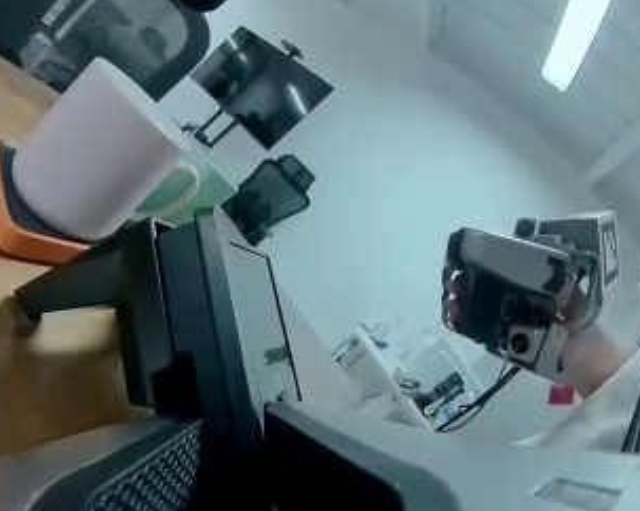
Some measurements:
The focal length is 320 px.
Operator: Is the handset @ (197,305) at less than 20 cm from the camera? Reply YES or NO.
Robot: YES
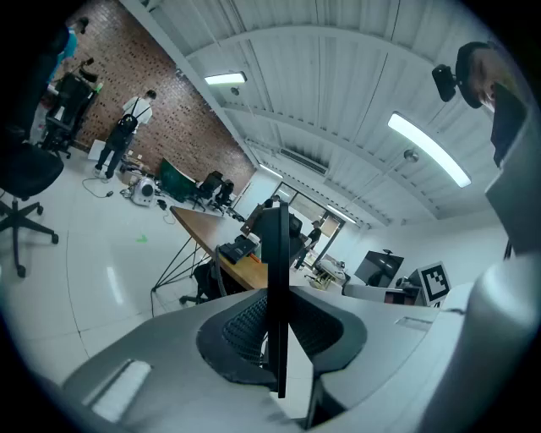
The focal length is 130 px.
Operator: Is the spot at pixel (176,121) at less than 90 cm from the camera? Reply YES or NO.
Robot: NO
